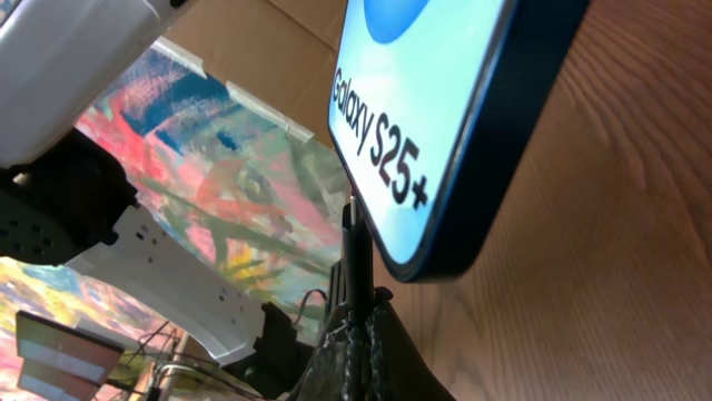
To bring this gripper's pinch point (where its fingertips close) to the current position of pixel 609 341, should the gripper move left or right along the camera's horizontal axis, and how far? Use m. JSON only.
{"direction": "right", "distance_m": 0.188}

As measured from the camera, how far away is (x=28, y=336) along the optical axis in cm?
137.5

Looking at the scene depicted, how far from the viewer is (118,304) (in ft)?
5.04

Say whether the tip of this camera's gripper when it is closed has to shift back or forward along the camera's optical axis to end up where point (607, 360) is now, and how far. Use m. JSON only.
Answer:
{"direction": "forward", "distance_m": 0.162}

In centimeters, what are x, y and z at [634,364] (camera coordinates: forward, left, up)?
(24.3, -19.2, -11.3)

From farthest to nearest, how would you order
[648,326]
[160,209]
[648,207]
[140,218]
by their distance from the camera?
[160,209]
[140,218]
[648,207]
[648,326]

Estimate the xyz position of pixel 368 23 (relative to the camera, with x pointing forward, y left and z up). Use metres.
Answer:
(0.075, -0.003, 0.036)

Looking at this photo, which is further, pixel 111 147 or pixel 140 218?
pixel 111 147

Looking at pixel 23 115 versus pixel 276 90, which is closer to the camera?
pixel 23 115

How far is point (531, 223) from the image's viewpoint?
367mm

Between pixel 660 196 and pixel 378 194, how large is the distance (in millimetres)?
324

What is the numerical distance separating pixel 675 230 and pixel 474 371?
0.20m

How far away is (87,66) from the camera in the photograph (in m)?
0.22

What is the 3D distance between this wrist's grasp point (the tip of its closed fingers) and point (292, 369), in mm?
384

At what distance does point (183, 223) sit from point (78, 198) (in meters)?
0.93

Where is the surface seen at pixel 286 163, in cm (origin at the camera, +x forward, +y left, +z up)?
(97.7, 17.9, 9.6)

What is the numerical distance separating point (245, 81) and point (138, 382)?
1880 mm

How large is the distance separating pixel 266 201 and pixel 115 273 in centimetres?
76.0

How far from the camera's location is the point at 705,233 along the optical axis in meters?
0.25

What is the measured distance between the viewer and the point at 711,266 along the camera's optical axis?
0.23m

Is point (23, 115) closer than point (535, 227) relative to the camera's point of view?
Yes

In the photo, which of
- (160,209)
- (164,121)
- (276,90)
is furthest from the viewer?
(160,209)

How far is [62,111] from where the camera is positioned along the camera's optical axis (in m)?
0.24

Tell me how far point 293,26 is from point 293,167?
37.2 centimetres

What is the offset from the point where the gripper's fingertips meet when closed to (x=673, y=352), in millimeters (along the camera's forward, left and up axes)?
(135, -206, -64)

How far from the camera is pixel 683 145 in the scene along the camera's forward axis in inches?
11.15

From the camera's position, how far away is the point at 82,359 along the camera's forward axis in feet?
4.78
